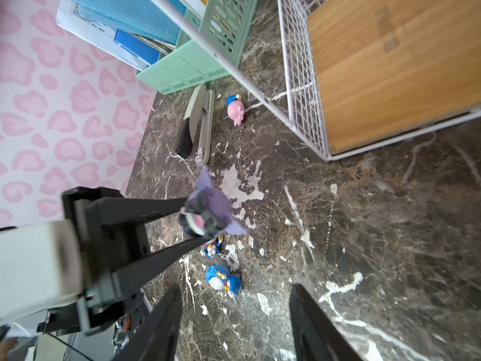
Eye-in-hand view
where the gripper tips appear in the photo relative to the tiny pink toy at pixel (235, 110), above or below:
Below.
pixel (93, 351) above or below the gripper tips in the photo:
Below.
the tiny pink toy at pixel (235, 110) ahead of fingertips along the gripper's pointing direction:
10.5 in.
